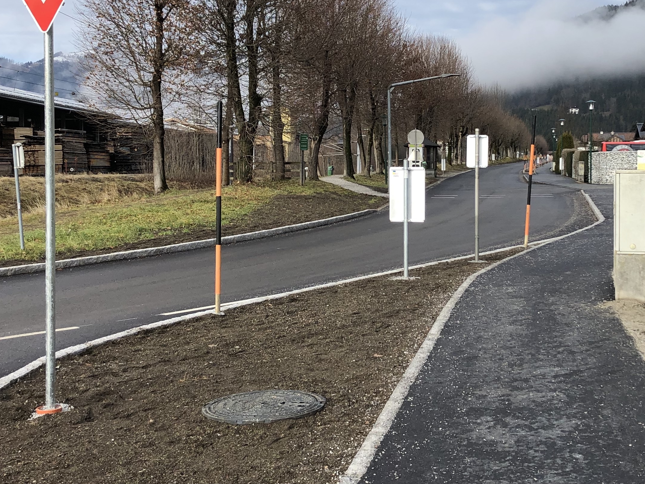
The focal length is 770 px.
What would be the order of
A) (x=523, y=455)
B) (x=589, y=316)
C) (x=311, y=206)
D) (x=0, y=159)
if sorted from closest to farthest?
(x=523, y=455)
(x=589, y=316)
(x=311, y=206)
(x=0, y=159)

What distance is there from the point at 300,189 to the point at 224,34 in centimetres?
683

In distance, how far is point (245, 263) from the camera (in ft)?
49.1

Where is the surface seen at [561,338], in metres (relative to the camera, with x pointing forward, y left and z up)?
(7.30, -2.30, -0.93)

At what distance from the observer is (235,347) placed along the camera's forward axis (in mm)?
7596

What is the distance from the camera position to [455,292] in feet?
32.7

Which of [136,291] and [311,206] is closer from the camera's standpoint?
[136,291]

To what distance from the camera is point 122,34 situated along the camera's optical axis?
27.4 m

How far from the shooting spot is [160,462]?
4.67 metres

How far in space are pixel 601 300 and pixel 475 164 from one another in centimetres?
529

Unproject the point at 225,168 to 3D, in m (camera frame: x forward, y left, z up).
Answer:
(31.74, 3.86, 3.03)

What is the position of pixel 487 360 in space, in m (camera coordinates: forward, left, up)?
(6.62, -1.43, -1.02)

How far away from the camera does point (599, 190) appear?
1492 inches

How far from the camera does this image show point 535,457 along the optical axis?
14.7ft

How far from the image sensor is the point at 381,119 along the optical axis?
55.6m

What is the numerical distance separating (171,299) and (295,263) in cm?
405

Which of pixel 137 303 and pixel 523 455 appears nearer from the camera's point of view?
pixel 523 455

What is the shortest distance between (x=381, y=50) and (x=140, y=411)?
137ft

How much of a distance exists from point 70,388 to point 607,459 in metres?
4.12

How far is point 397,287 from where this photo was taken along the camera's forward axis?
10.8 metres

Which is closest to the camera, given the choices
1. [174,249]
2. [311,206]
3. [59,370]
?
[59,370]

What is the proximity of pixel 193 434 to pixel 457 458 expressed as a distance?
1707 millimetres

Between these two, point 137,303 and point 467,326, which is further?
point 137,303
